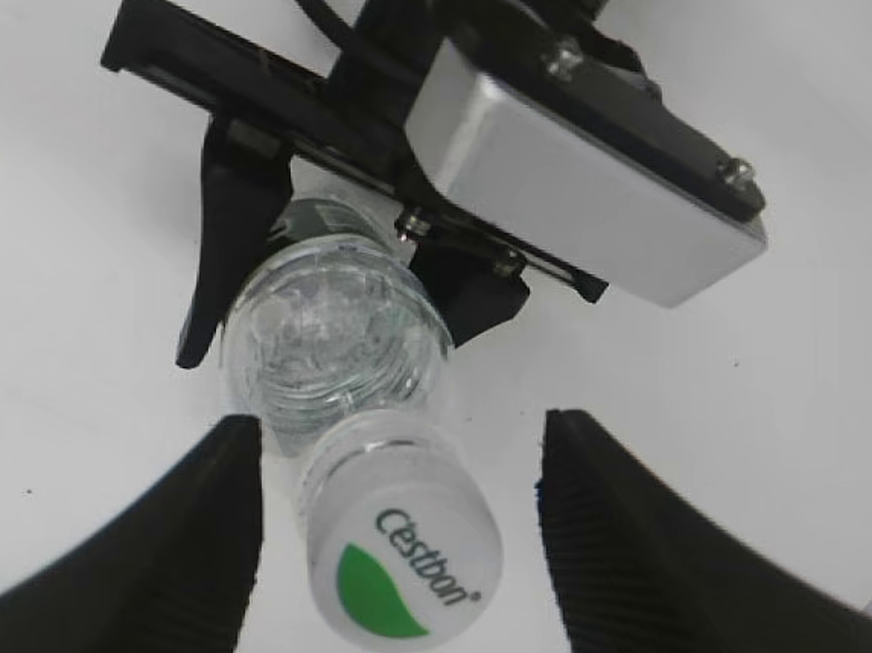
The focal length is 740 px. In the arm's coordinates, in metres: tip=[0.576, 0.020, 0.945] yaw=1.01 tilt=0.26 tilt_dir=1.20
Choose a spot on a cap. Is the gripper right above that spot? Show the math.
Cap: pixel (397, 547)
Where the gripper would land: (399, 455)
Offset right in the image: about -0.002 m
Offset up in the image: about -0.014 m
Image right, in the arm's axes = (cos(yaw), sin(yaw)) = (cos(1.01), sin(1.01)) = (0.532, 0.847)
Image up, in the arm's axes = (-sin(yaw), cos(yaw)) = (-0.847, 0.532)
Move = offset right * image right + offset up * image up = -0.002 * (0.532, 0.847) + (-0.014) * (-0.847, 0.532) = (0.011, -0.009) m
Target = tip + move = (0.576, 0.020) + (0.011, -0.009) = (0.587, 0.011) m
Distance to move = sqrt(0.011^2 + (-0.009)^2) = 0.014 m
Lined up (within 0.02 m)? 0.014 < 0.02, so yes
